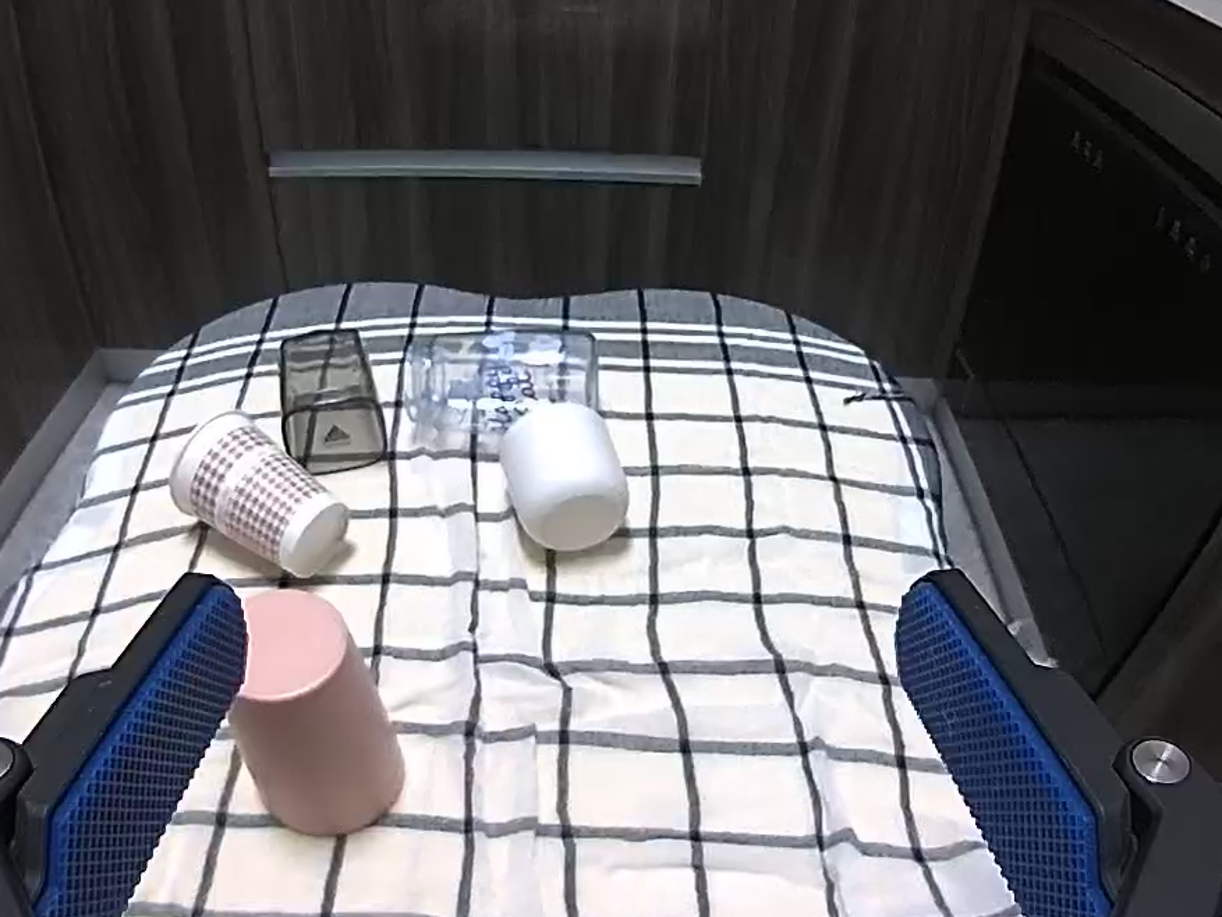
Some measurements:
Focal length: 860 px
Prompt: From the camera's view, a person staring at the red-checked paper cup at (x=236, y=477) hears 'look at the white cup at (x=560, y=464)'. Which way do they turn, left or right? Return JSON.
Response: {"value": "right"}

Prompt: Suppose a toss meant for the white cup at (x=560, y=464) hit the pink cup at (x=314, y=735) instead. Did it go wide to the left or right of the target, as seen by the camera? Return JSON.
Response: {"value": "left"}

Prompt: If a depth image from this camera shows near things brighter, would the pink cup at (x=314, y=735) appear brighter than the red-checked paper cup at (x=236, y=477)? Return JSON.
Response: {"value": "yes"}

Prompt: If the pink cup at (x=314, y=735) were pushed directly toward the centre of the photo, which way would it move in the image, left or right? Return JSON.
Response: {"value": "right"}

